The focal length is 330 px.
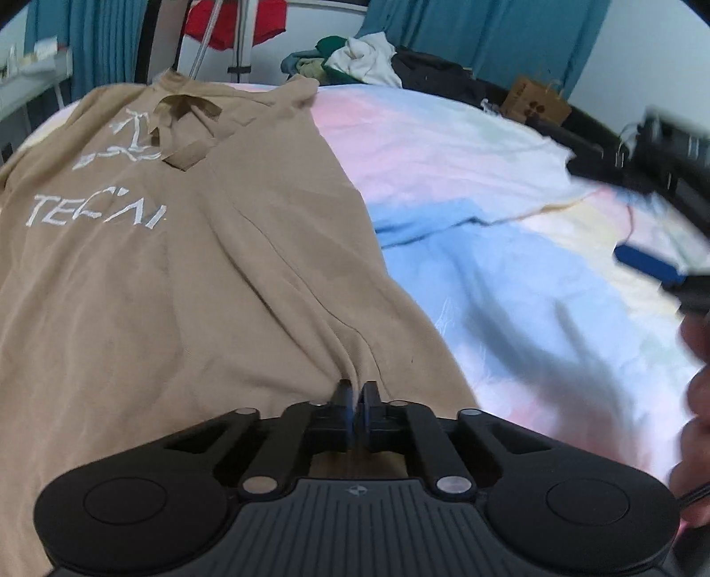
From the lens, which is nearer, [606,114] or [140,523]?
[140,523]

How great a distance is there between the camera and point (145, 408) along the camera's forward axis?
0.446 feet

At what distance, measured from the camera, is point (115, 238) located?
0.19 m

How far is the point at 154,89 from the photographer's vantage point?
0.36 metres

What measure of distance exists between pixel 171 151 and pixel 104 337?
0.22 meters

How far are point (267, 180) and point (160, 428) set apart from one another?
219 millimetres

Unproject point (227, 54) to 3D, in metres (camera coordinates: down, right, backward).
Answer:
(-1.096, -0.562, -1.064)

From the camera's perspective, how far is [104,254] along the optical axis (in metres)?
0.18

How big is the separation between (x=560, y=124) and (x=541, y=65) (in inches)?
14.76

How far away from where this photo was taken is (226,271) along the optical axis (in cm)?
19.7

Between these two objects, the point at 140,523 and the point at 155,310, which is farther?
the point at 155,310

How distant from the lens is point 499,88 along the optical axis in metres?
1.41

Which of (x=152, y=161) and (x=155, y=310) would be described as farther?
(x=152, y=161)

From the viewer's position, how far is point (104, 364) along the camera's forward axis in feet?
0.47

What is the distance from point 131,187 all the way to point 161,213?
0.179 ft

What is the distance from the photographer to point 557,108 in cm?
133.4

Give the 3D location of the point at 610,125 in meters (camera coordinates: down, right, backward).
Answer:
(-1.007, 1.420, -1.238)
